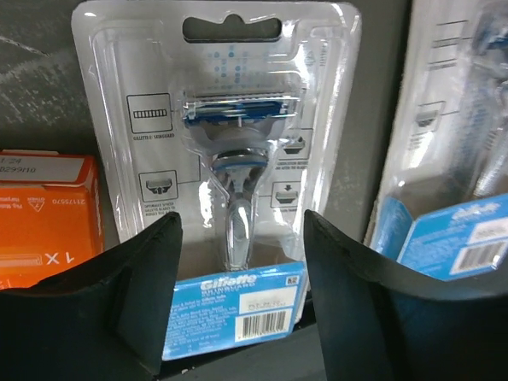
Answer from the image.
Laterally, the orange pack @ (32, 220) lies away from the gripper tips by 7.6 centimeters to the left.
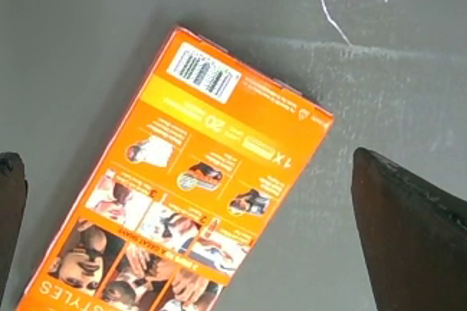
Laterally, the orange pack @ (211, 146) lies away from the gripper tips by 1.4 centimeters to the right.
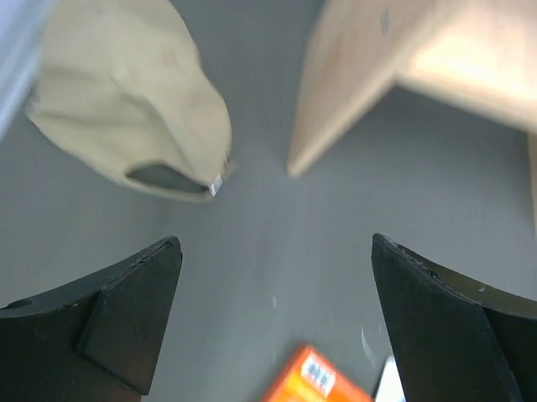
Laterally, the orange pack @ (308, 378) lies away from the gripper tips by 3.4 centimeters to the right.
